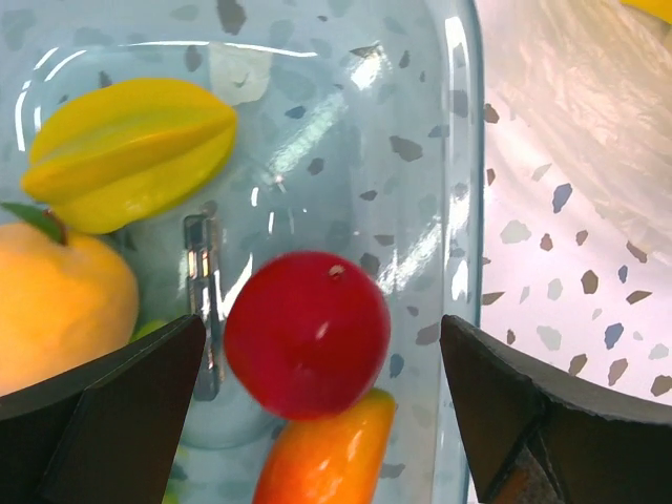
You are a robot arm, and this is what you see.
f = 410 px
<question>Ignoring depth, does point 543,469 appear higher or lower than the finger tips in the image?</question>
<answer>Lower.</answer>
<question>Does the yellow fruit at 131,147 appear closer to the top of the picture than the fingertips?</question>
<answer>Yes.</answer>
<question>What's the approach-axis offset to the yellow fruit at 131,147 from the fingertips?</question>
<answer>2.5 in forward.</answer>
